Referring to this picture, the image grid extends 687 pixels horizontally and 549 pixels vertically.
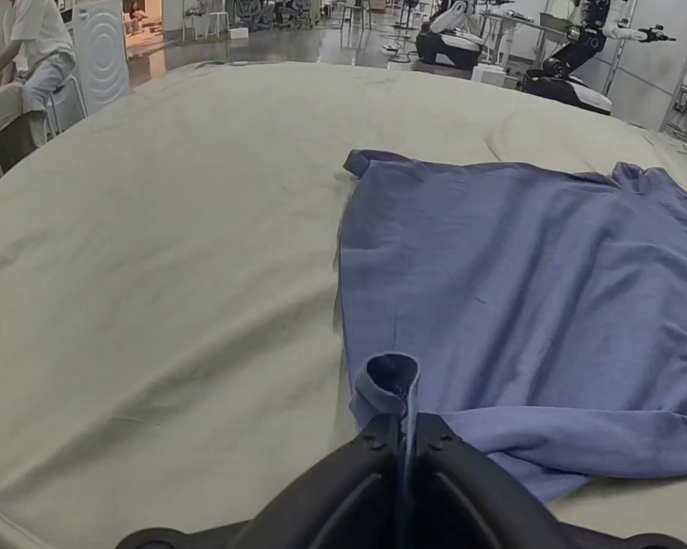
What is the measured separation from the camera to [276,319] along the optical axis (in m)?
0.242

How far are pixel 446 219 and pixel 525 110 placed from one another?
62.3 centimetres

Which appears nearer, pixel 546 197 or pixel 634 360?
pixel 634 360

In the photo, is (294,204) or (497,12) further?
(497,12)

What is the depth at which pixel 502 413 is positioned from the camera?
0.160 m

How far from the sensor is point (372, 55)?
3739 millimetres

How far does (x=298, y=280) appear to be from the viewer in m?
0.271

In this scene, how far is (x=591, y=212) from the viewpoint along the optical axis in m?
0.348

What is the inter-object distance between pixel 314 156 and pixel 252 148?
0.307 feet

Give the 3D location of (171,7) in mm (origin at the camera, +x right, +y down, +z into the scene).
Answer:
(-3517, -4924, 4955)

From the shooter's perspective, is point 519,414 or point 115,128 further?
point 115,128

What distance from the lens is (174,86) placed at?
0.768 m

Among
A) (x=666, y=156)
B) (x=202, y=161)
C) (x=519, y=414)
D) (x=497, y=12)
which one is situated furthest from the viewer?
(x=497, y=12)

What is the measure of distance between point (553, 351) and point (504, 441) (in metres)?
0.105

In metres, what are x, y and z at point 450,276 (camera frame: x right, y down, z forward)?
(0.085, 0.002, 0.271)

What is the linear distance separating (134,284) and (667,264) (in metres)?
0.533

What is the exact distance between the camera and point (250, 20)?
5171mm

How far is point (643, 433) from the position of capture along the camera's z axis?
0.137 m

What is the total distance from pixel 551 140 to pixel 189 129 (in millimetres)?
664

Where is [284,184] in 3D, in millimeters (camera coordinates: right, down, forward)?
(-67, -98, 380)

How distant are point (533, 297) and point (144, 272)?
32.7 centimetres

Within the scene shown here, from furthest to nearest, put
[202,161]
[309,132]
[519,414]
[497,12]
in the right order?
[497,12]
[309,132]
[202,161]
[519,414]

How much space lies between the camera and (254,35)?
5020 millimetres
